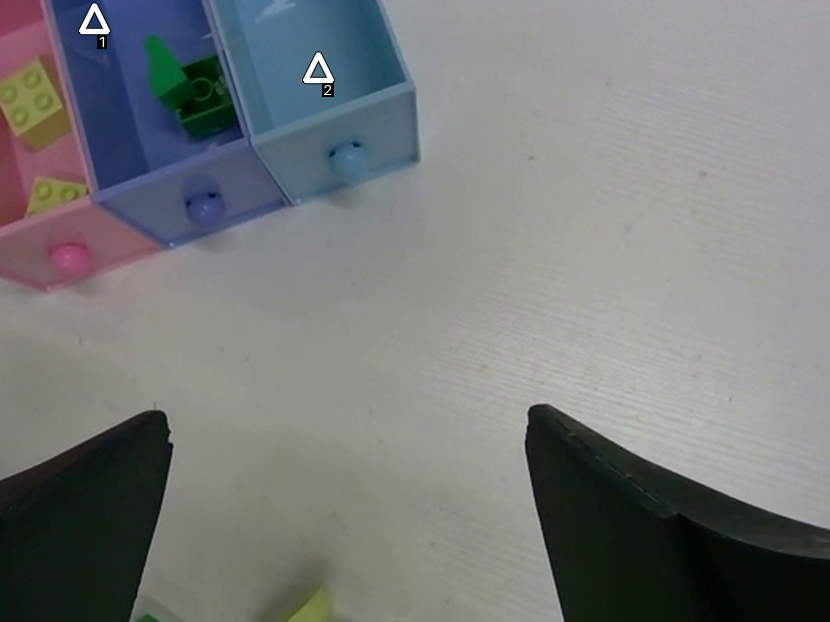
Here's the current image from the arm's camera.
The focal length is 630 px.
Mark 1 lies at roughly 345 mm from the camera.
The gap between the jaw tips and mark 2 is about 262 mm.
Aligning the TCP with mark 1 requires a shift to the left.
